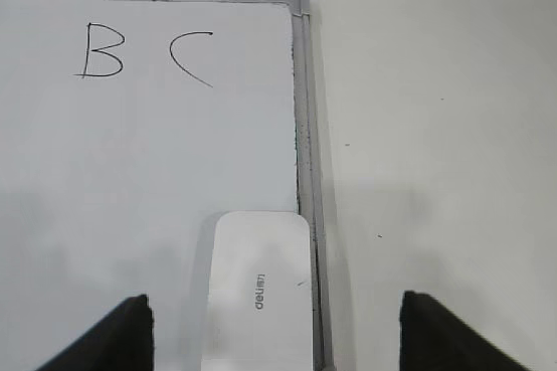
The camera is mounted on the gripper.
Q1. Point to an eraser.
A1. column 257, row 314

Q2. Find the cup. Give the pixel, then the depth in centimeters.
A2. I can't spot any cup.

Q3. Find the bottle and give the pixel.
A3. I don't see a bottle.

